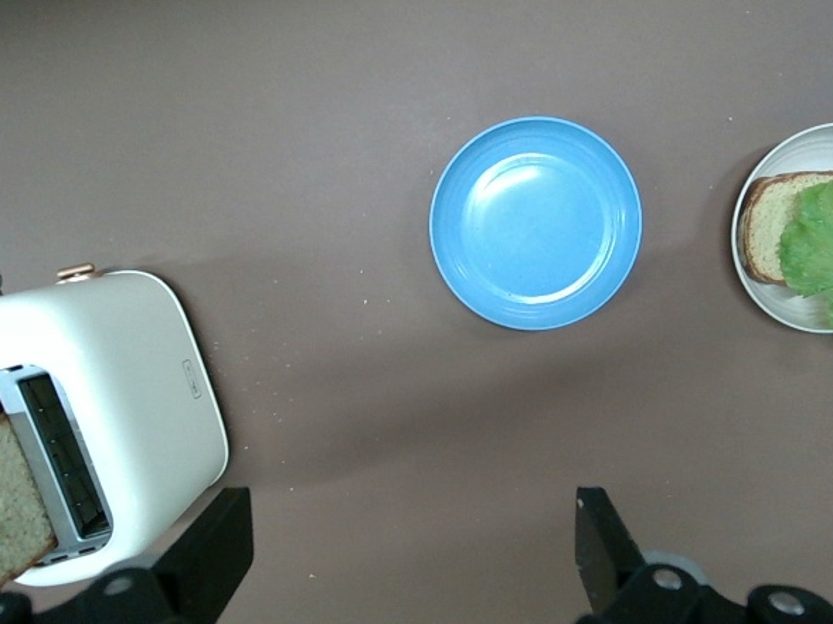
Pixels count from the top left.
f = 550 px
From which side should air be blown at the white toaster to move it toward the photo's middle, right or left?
left
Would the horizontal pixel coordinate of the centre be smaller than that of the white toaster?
no
